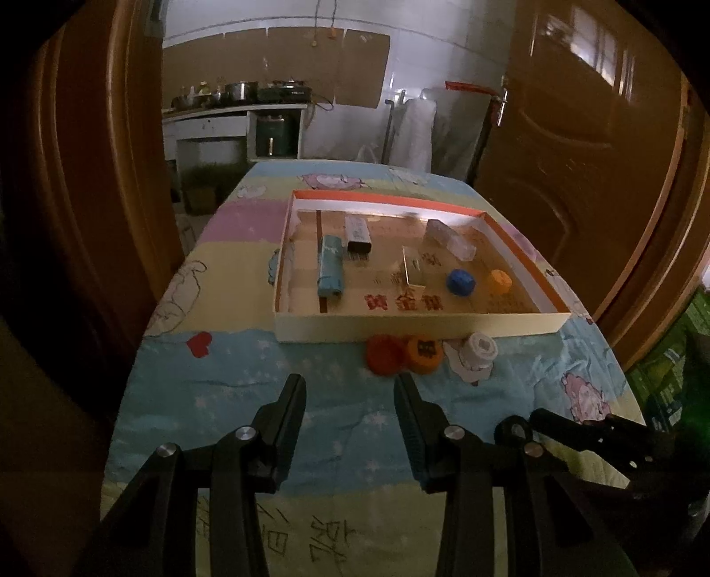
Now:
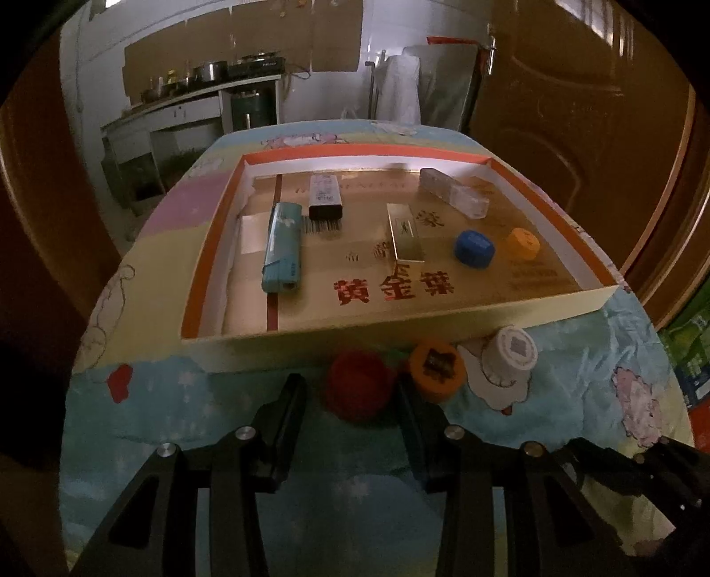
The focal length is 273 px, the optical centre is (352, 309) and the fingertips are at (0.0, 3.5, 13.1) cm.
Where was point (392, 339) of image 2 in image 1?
[401, 330]
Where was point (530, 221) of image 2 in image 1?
[509, 265]
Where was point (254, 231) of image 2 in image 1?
[304, 253]
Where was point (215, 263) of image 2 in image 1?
[283, 272]
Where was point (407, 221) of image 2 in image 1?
[416, 259]
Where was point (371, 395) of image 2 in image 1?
[389, 364]
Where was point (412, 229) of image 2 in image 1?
[419, 265]
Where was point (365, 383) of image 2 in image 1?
[387, 352]
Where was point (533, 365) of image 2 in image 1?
[494, 358]
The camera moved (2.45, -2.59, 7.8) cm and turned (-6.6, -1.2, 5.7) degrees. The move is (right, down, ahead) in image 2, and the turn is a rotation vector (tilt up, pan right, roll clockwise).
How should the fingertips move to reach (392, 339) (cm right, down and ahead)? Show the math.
In image 1: (401, 330)
Lens distortion: small
With the camera's turn undone = (401, 330) rotated by (6.6, 1.2, -5.7) degrees = (407, 293)
Parallax in y = 293 - 339 = -46 px
Pixels from centre = 293 - 309 = -16 px
Depth = (focal length × move down - pixels from centre × move ahead) / parallax = (273 × (-2.59) - (-16) × 7.8) / (-46) = (-707.07 - (-124.8)) / (-46) = -582.27 / (-46) = 12.7 cm
Right of the camera = (x - centre x) × depth / focal length = (392 - 352) × 12.7 / 273 = 1.9 cm
Down from the camera = (y - centre y) × depth / focal length = (339 - 309) × 12.7 / 273 = 1.4 cm
From the fingertips = (right, down, depth) - fingertips = (1.9, 1.4, 12.7) - (0.0, 3.5, 13.1) = (1.9, -2.1, -0.4) cm
Would the fingertips close on that exact spot? no
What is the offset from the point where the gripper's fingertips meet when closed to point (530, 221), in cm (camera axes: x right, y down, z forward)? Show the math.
In image 1: (509, 265)
Lens distortion: too large to triangulate
Depth by eye ≈ 23.3 cm
Right of the camera ≈ 18.9 cm
Down from the camera ≈ -9.4 cm
From the fingertips = (right, down, depth) - fingertips = (18.9, -9.4, 23.3) - (0.0, 3.5, 13.1) = (18.9, -12.9, 10.2) cm
Would the fingertips close on that exact spot? no
